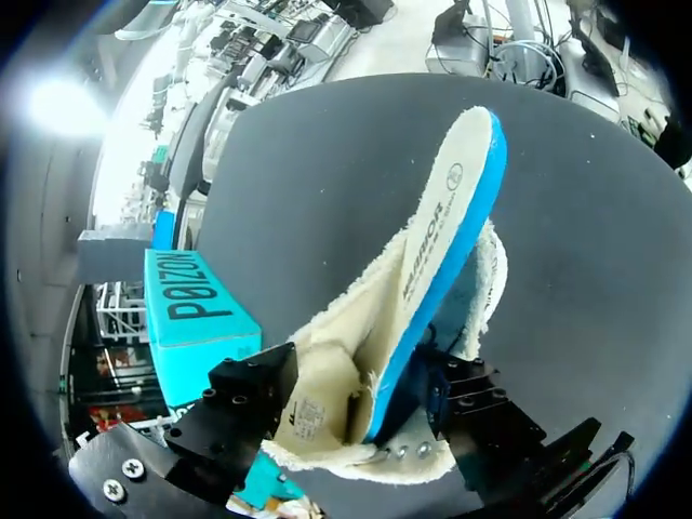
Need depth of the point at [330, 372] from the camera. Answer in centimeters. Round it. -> approx. 12 centimeters
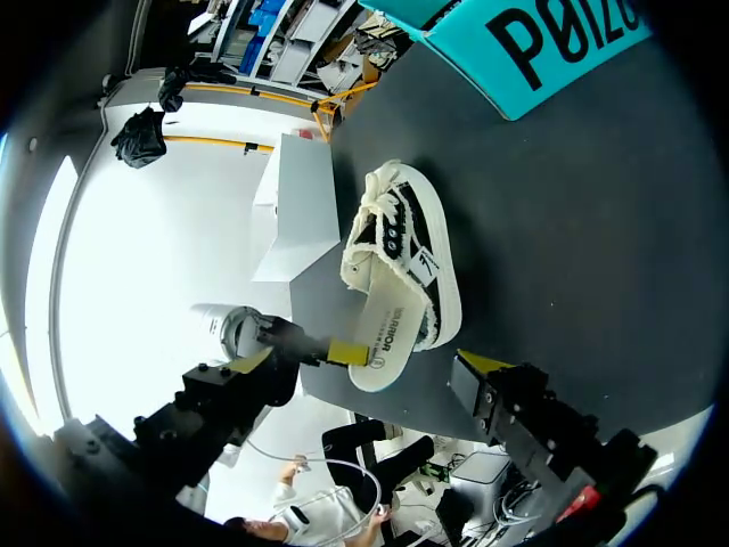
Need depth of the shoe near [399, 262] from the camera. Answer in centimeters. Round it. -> approx. 24 centimeters
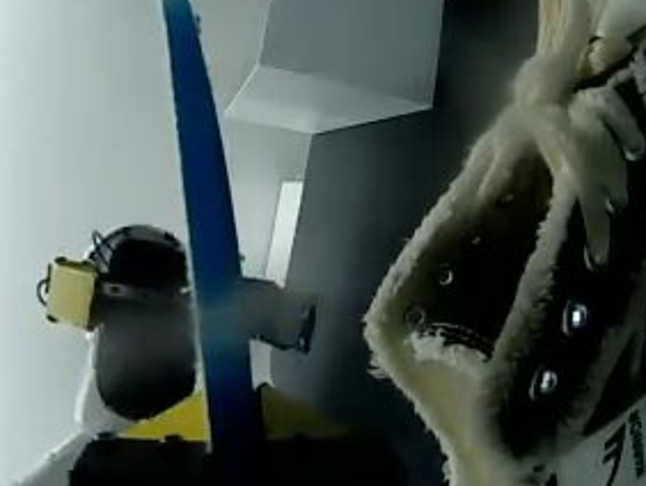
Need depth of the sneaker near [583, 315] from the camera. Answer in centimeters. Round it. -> approx. 11 centimeters
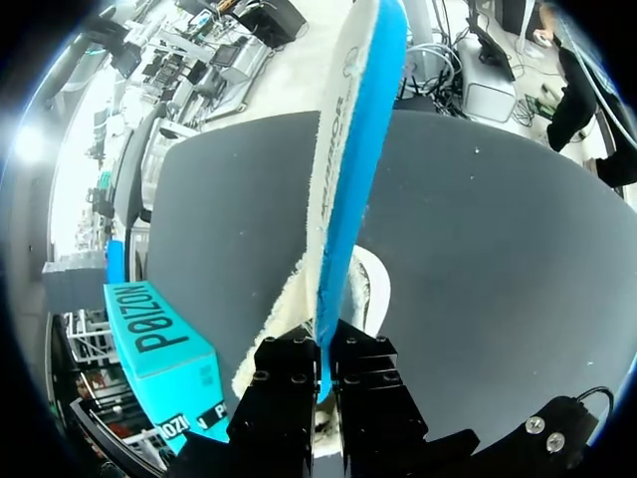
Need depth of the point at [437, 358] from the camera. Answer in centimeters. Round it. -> approx. 15 centimeters
